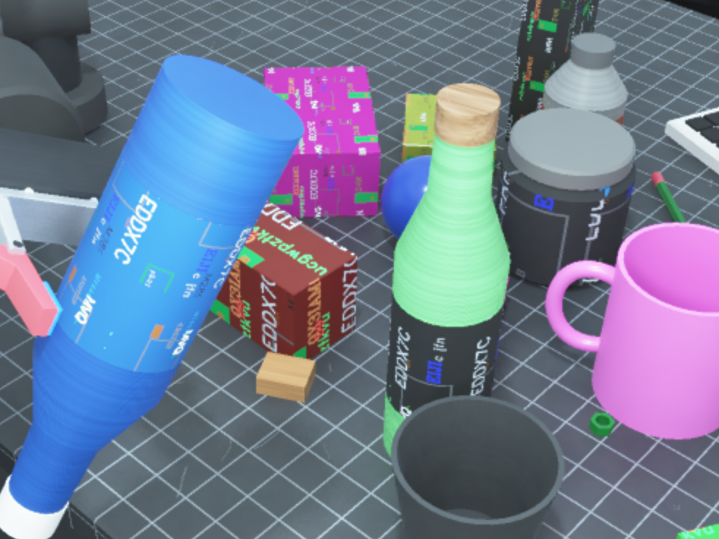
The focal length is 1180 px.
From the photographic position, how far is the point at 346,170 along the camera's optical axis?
0.85 metres

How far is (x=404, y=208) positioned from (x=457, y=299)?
0.719 feet

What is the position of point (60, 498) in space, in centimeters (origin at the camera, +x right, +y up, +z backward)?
(-13.5, -10.3, -52.7)

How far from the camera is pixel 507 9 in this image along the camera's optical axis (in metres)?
1.15

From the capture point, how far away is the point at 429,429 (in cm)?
62.1

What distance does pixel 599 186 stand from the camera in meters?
0.76

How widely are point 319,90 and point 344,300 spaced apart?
22.3cm

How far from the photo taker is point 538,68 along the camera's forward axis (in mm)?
912

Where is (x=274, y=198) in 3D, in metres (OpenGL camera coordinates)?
(-0.062, 0.052, -0.858)

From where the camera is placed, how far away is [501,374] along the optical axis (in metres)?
0.75

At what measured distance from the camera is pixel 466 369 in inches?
24.69

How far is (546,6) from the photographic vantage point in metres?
0.88

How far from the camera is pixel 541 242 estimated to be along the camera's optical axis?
78.9 cm

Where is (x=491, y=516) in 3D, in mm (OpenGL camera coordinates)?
(73, -136, -650)
